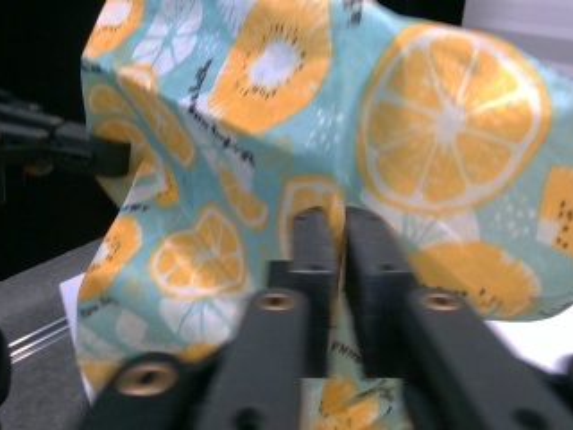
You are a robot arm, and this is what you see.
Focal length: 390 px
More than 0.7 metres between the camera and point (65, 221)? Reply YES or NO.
YES.
